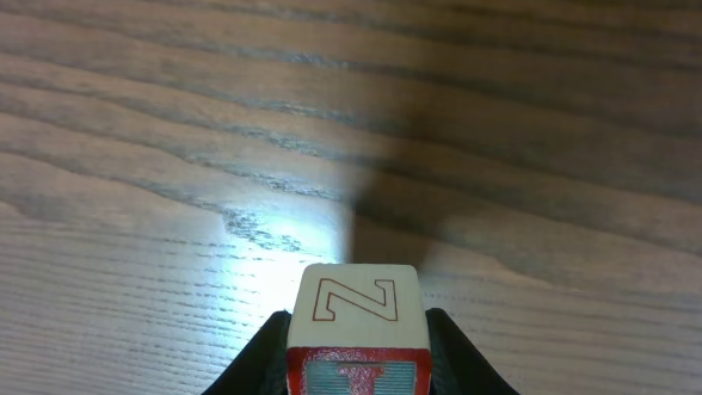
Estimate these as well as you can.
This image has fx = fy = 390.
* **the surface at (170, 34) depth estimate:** 119 mm
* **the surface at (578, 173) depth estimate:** 115 mm
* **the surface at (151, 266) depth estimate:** 140 mm
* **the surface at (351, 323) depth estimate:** 80 mm
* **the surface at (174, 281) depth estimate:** 141 mm
